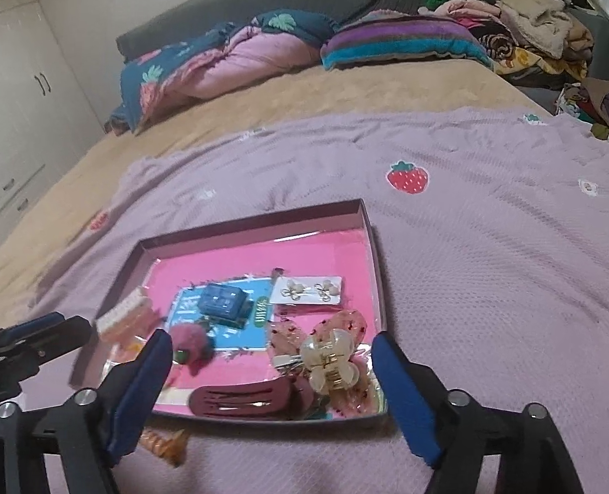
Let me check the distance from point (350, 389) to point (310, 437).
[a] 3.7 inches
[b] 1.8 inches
b
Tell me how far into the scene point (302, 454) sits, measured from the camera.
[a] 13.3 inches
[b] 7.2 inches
b
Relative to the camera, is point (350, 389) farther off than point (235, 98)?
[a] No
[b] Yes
a
